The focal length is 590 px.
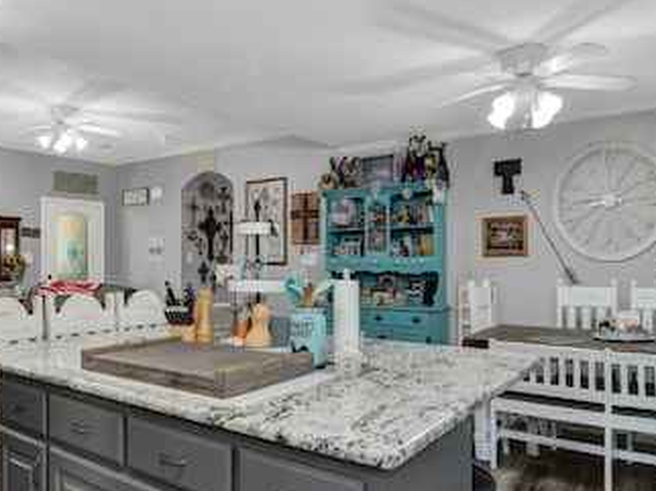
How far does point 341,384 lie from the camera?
1.69m

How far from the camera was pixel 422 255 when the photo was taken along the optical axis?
5245 mm

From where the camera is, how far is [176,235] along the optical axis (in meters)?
6.87

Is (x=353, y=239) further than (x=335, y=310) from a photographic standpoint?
Yes

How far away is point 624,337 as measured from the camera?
3460 millimetres

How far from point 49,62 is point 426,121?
111 inches

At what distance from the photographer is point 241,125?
567cm

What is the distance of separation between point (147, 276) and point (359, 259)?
10.1 ft

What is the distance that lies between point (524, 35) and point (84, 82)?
291 cm

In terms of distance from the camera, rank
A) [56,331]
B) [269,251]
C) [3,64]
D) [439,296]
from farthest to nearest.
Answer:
[269,251], [439,296], [3,64], [56,331]

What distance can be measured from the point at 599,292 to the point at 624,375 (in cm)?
106

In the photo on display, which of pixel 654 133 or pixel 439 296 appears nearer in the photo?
pixel 654 133

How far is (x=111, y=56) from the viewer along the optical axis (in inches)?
123

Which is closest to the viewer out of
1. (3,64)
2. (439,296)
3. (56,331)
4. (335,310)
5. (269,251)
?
(335,310)

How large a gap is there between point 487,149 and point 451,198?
1.66 ft

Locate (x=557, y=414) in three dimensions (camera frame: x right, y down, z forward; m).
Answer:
(1.21, 0.89, 3.31)

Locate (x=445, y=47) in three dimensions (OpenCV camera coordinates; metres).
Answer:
(0.60, -1.03, 3.10)

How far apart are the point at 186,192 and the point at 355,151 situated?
92.8 inches

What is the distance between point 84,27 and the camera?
2.73 m

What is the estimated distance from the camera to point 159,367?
62.7 inches

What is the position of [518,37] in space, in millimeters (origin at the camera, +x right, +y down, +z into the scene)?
(928, -1032, 2967)

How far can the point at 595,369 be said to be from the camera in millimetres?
3516

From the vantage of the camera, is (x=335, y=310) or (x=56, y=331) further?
(x=56, y=331)
